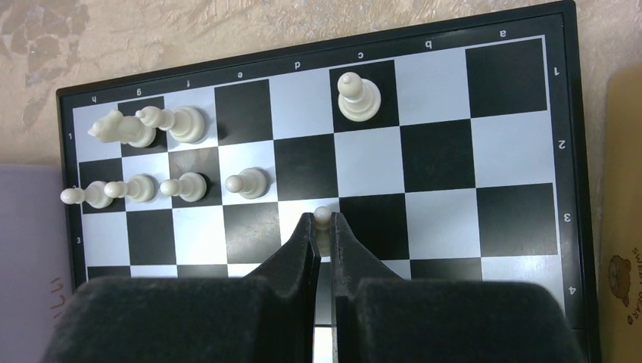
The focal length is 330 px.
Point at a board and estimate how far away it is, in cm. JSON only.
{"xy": [453, 178], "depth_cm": 15.0}
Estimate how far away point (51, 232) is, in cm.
19.5
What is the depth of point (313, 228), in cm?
12.4
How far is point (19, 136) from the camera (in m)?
0.227
